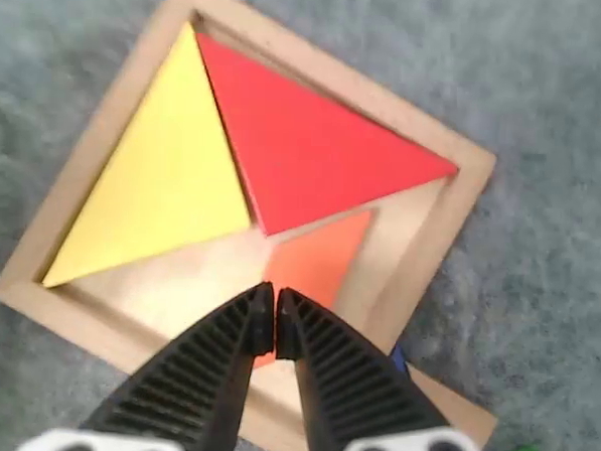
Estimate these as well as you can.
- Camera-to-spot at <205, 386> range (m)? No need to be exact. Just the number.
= 0.09
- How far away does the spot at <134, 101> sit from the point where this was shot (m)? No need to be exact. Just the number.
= 0.15
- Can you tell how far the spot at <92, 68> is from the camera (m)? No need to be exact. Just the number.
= 0.16
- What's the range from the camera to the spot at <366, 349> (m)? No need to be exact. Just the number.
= 0.10
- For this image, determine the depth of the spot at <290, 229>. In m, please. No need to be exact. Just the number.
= 0.15
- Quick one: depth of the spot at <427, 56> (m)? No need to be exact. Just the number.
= 0.16
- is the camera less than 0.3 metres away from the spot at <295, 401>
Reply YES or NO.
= YES
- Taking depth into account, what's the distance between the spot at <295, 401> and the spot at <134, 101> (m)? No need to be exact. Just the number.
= 0.11
